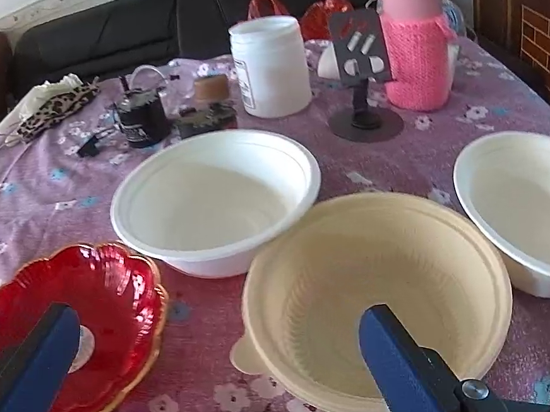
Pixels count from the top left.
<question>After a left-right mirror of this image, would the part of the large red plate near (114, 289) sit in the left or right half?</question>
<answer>right</answer>
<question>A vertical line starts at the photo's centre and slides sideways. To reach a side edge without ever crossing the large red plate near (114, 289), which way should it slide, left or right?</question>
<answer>right</answer>
